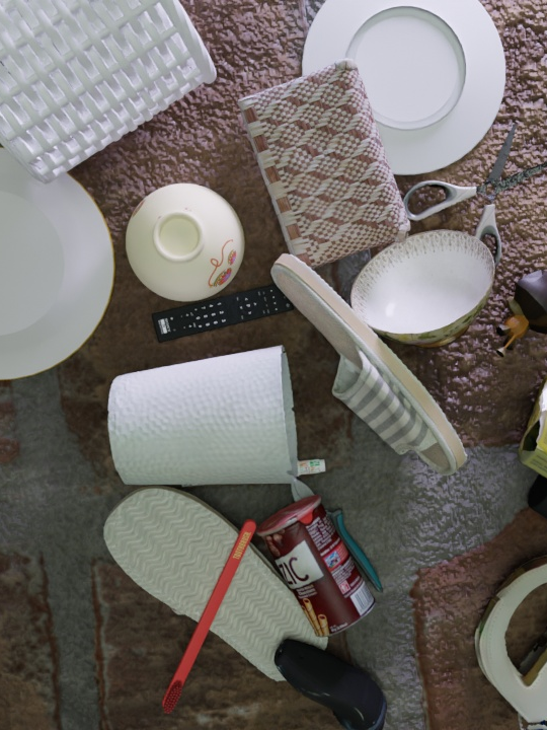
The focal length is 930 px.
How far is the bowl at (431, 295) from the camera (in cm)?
91.6
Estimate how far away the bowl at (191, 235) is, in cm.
89.9
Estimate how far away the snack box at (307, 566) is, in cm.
91.6
